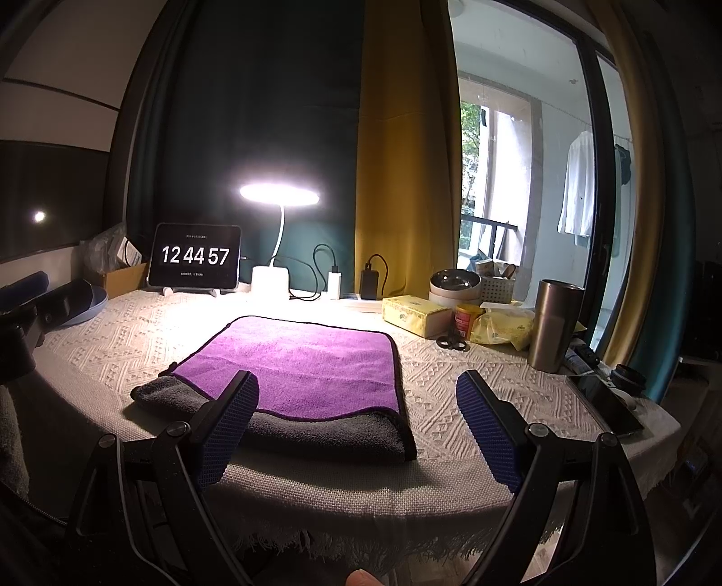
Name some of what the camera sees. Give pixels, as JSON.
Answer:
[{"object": "phone", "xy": [608, 405]}]

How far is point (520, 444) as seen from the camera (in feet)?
0.207

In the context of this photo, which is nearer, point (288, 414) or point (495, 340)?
point (288, 414)

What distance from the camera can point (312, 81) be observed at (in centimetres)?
56.1

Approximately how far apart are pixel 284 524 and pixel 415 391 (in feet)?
0.783

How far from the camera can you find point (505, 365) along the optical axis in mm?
416

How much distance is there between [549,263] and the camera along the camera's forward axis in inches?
81.67

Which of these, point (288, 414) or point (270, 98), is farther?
point (270, 98)

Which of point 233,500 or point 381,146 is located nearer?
point 233,500

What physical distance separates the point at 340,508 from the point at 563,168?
2618mm

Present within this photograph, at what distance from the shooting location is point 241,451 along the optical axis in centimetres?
20.6

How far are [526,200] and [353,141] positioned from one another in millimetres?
2070

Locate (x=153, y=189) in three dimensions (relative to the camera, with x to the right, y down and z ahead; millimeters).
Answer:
(-618, -318, 631)

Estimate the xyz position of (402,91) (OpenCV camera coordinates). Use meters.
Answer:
(0.115, -0.513, 0.556)

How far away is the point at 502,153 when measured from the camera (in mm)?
2159

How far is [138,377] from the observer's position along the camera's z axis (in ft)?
0.871

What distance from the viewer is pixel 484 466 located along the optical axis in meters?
0.207

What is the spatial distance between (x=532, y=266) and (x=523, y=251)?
16.9 cm
